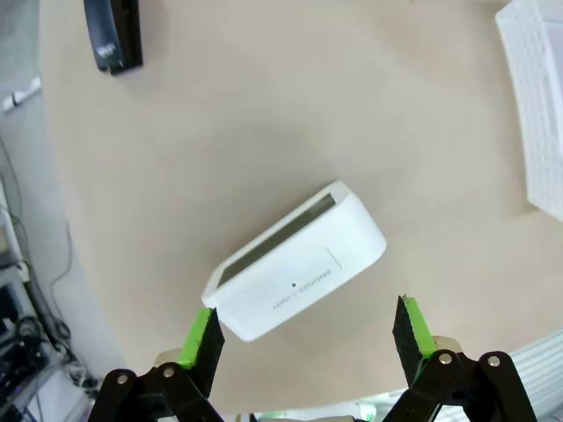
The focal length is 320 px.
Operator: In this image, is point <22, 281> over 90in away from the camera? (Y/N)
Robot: N.
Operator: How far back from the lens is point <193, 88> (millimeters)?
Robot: ~247mm.
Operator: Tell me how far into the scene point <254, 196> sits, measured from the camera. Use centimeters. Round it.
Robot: ~27cm.
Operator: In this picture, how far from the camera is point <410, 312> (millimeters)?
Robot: ~119mm.
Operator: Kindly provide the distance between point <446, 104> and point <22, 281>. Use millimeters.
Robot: ~1874mm.
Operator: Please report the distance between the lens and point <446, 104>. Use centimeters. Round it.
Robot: ~24cm.
